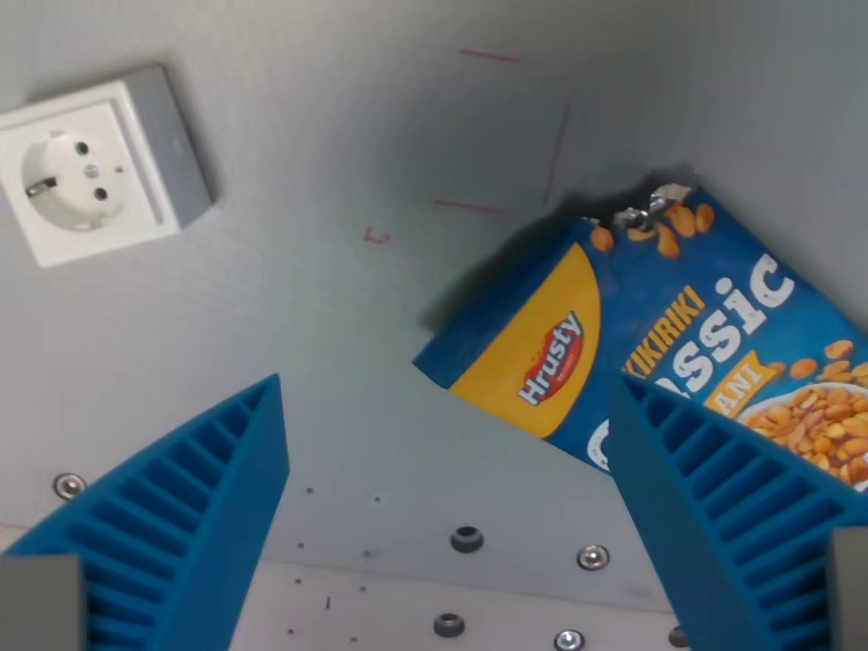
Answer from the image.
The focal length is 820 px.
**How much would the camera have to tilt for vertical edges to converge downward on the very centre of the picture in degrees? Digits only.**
23

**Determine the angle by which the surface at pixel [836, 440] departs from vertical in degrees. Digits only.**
78

